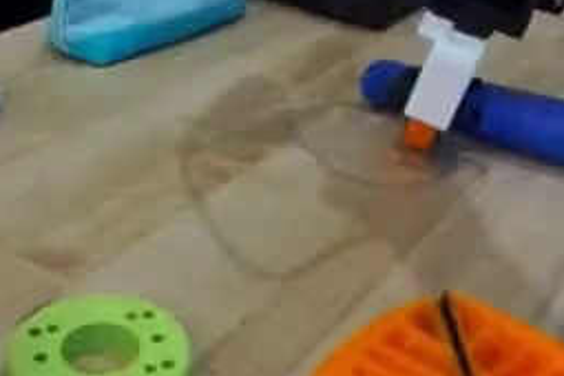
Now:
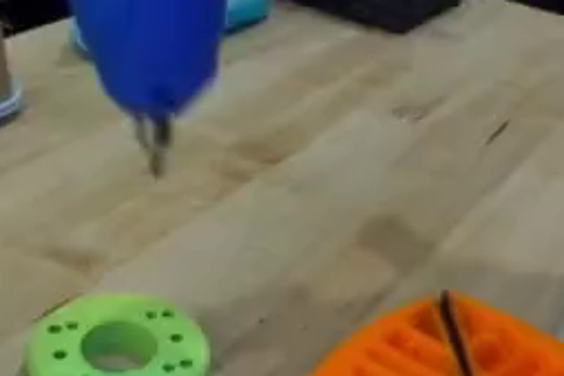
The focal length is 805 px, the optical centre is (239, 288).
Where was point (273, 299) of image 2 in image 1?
[254, 298]
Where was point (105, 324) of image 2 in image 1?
[85, 325]
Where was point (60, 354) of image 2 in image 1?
[41, 357]
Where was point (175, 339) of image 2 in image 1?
[157, 340]
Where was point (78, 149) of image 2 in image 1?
[56, 150]
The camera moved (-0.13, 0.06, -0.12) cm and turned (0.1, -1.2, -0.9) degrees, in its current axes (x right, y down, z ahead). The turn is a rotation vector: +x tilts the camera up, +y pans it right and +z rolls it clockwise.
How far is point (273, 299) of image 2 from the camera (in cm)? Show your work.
Match in image 1: (254, 298)
Lens distortion: small
With the camera's turn undone = (254, 298) rotated by (-0.1, 1.2, 0.9) degrees = (271, 300)
Parallax in x = 271 − 273 = -2 px, too small to triangulate
Depth ≈ 46.0 cm
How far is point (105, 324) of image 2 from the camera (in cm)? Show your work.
Match in image 1: (85, 325)
Lens distortion: small
With the camera's turn undone = (85, 325) rotated by (-0.1, 1.2, 0.9) degrees = (102, 324)
Parallax in x = 102 − 105 = -3 px, too small to triangulate
Depth ≈ 40.5 cm
